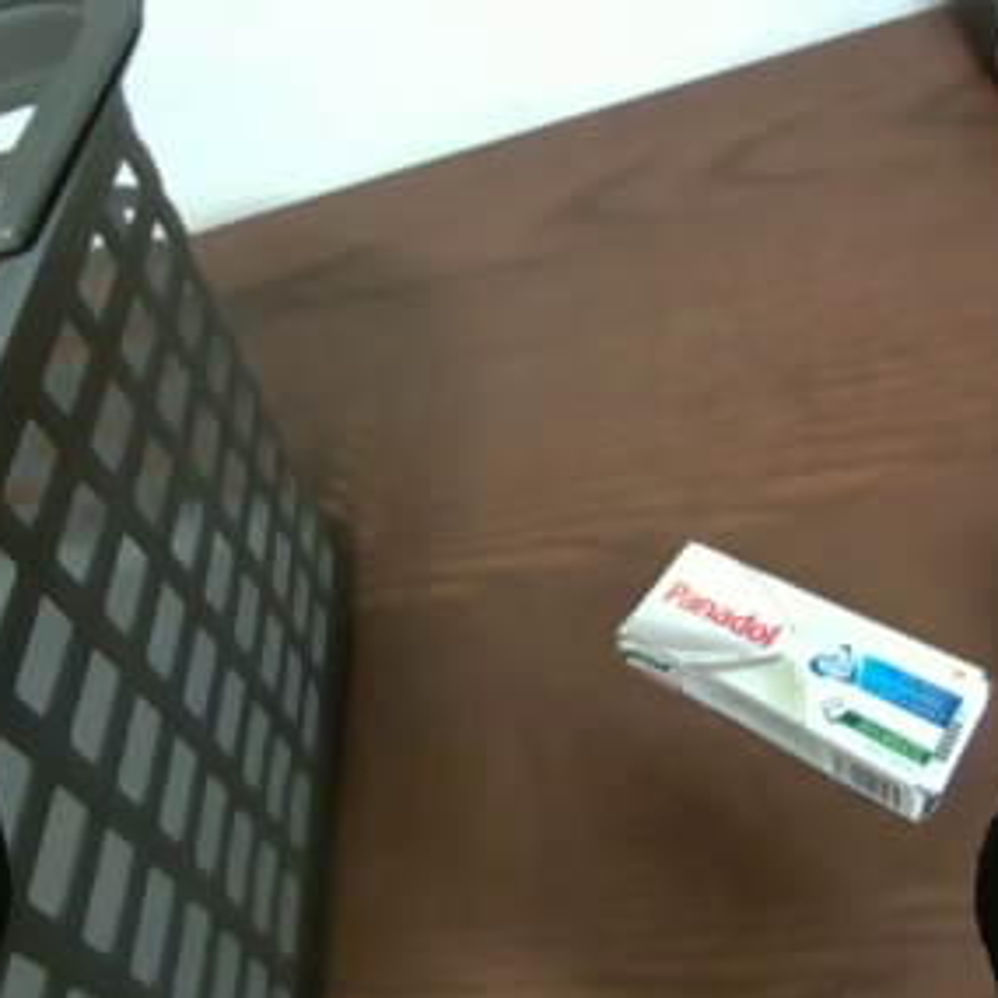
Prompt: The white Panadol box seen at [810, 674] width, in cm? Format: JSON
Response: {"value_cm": 5}

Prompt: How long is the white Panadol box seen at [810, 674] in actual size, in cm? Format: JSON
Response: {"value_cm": 12}

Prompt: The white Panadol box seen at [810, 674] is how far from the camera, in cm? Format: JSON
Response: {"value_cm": 39}

